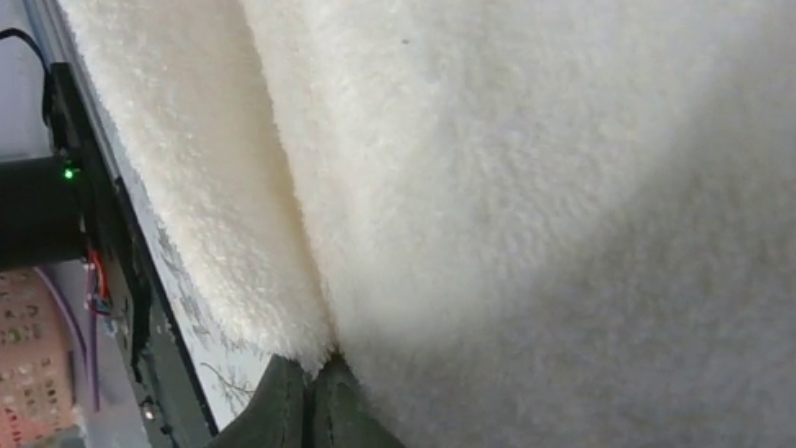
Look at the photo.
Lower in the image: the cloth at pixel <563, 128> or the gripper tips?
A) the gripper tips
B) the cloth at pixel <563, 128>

A)

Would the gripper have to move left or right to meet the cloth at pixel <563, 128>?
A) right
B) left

A)

